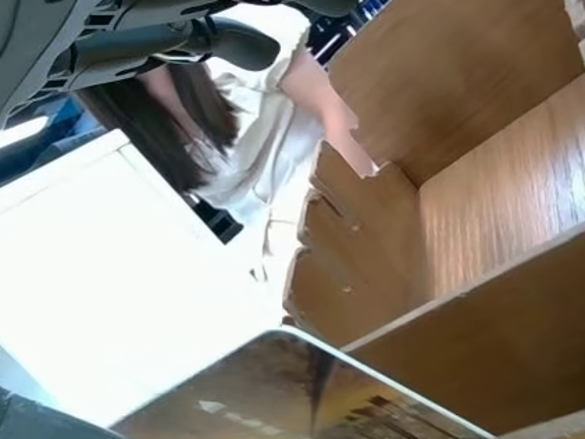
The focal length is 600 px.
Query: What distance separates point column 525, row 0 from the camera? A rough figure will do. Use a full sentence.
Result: Seen from the camera, point column 525, row 0 lies at a depth of 21 centimeters.
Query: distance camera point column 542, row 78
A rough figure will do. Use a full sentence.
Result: Seen from the camera, point column 542, row 78 lies at a depth of 22 centimeters.
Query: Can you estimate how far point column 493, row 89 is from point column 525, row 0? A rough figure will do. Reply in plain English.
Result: Straight-line distance, point column 525, row 0 to point column 493, row 89: 4 centimeters.
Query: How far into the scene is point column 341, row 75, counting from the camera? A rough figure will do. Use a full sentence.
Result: The distance from the camera to point column 341, row 75 is 24 centimeters.
